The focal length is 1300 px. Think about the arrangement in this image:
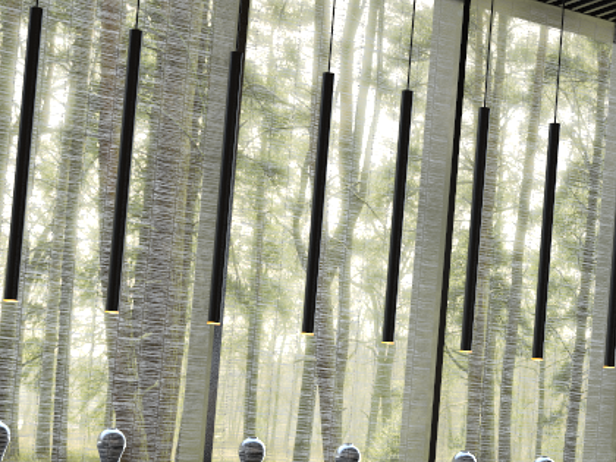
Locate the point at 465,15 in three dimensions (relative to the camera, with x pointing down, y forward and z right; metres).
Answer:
(-1.33, 8.22, 0.98)

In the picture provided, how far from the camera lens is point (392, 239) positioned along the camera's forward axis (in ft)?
21.2

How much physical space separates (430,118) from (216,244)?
2532 mm

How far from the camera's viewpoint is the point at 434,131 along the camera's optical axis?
831cm

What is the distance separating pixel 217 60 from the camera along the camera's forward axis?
7.68 metres

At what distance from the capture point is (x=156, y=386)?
711 cm

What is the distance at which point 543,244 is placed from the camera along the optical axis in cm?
691

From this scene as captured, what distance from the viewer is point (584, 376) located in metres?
8.54

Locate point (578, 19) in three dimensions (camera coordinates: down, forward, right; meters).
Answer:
(-1.39, 8.77, 1.79)

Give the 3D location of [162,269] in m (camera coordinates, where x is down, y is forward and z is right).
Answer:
(0.21, 7.19, -0.80)

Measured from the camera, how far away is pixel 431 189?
26.5 ft

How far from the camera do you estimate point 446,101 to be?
824cm

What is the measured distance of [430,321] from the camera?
8.00 meters
